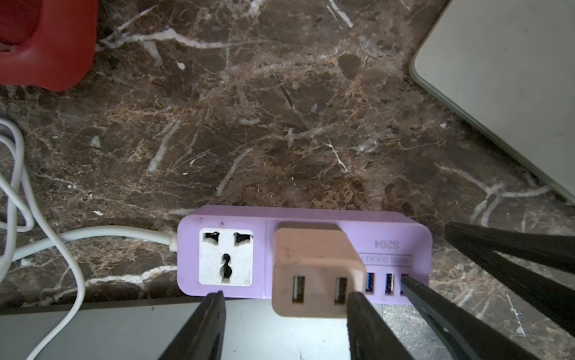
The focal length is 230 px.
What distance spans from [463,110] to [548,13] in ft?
0.25

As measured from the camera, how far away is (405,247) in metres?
0.14

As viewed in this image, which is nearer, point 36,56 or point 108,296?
point 36,56

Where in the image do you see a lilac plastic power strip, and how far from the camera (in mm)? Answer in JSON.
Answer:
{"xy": [263, 219], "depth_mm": 142}

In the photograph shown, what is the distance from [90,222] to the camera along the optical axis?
0.17 m

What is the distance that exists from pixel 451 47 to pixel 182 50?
185 mm

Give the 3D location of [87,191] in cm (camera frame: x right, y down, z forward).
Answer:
(-15.2, 0.8, 17.1)

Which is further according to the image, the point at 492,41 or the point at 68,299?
the point at 68,299

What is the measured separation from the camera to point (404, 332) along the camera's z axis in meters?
0.18

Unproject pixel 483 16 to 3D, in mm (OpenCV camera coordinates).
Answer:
(127, -99, 150)

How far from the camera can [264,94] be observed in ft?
0.54

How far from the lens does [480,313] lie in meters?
0.18

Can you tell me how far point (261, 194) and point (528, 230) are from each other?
201 millimetres

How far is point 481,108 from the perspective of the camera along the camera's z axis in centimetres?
15.4

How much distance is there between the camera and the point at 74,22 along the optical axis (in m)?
0.14

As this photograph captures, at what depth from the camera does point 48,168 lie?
169mm

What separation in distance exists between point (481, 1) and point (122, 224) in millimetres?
289

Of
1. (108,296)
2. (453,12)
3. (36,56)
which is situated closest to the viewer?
(36,56)
